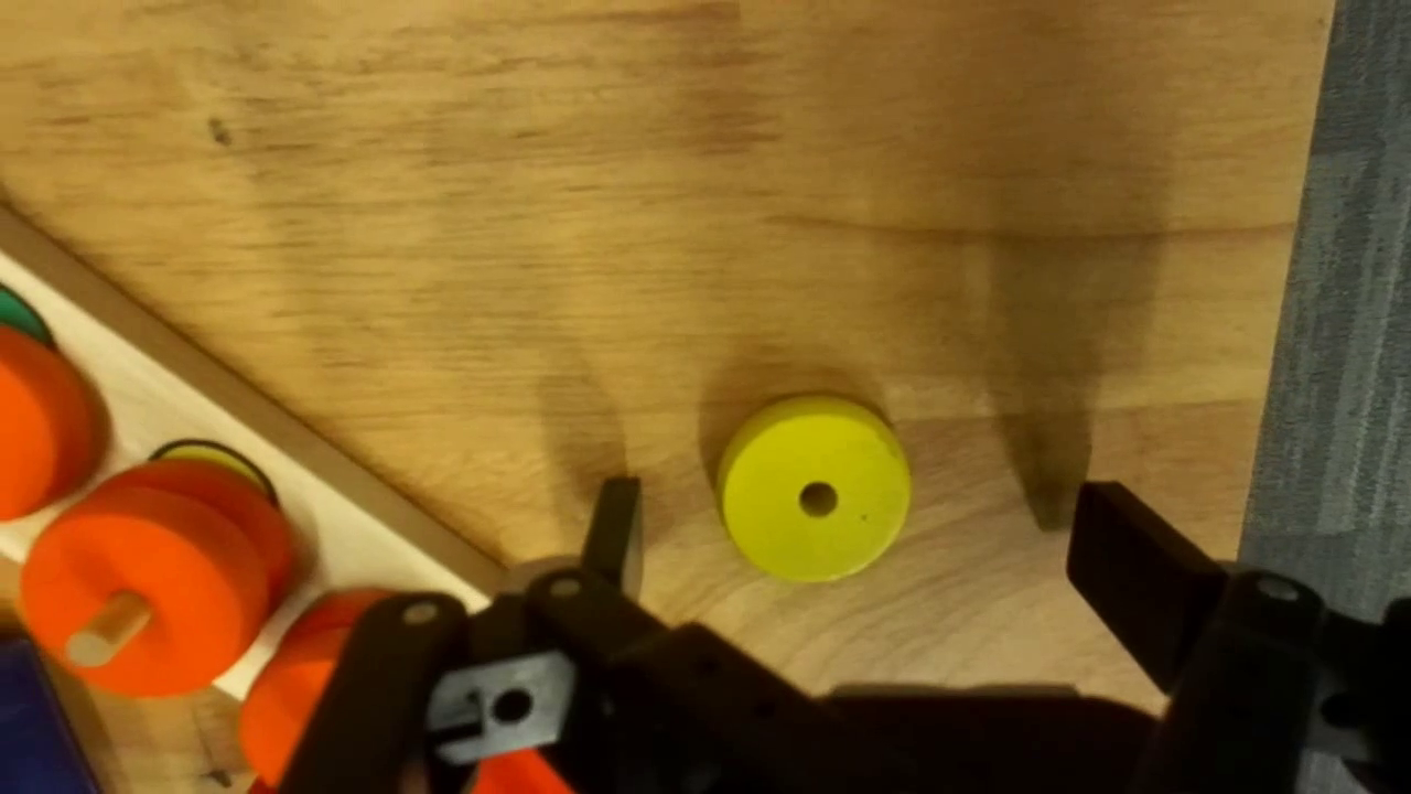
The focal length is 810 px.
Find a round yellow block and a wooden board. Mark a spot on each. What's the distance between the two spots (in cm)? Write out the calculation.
Round yellow block: pixel (761, 512), depth ≈ 15.3 cm
Wooden board: pixel (128, 393), depth ≈ 14.4 cm
Gap across the image ≈ 11.5 cm
Depth gap = 15.3 - 14.4 = 0.9 cm
Total distance = √(gap across the image² + depth gap²) = √(11.5² + 0.9²) = 11.5 cm
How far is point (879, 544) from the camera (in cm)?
15.6
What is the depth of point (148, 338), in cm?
14.6
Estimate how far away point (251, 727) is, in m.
0.144
